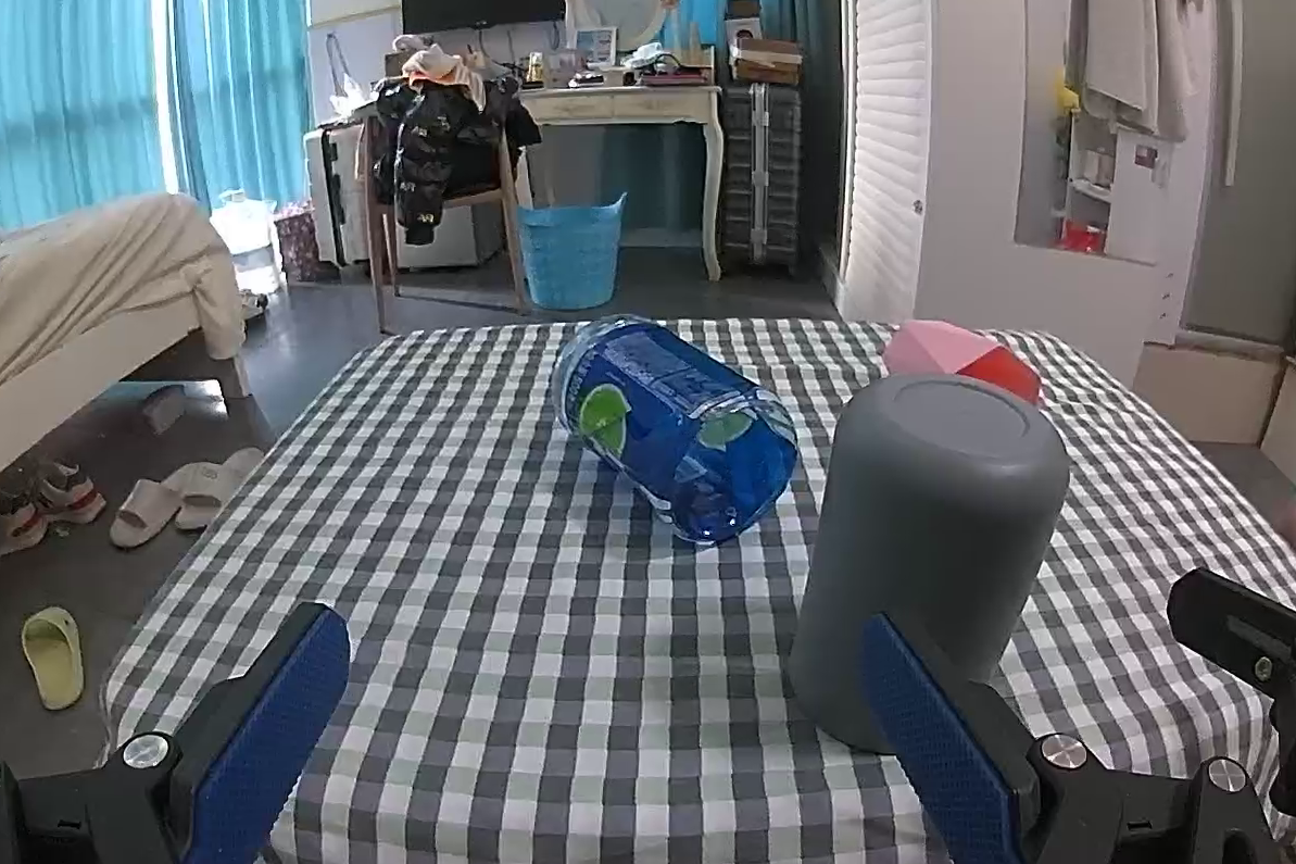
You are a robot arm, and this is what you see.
Wider than 3 centimeters? I mean the blue plastic bottle at column 682, row 434. Return a boolean.
true
Distance from camera: which is greater, the grey cup at column 927, row 553 or the blue plastic bottle at column 682, row 434?
blue plastic bottle
Let me know the length of the blue plastic bottle at column 682, row 434. (Unit: cm) Leave out the unit.
12.1
For this image, determine the depth of the checked tablecloth at column 519, row 608. (Unit: cm) Leave out the unit.
24.5
